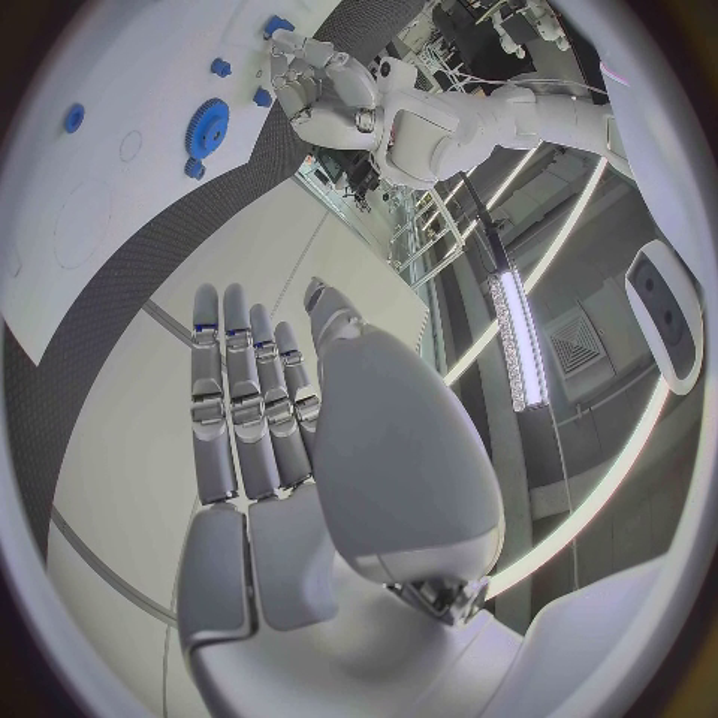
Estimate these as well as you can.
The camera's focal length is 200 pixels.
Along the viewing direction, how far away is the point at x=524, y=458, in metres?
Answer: 1.566 metres
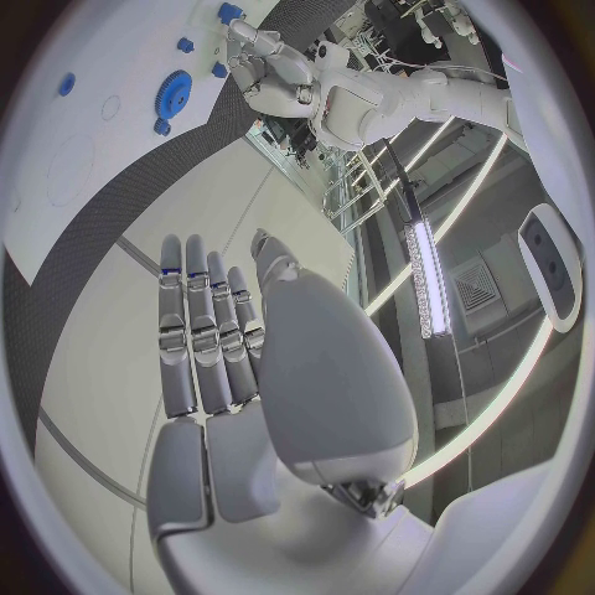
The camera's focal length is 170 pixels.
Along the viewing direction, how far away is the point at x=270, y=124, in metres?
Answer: 1.617 metres
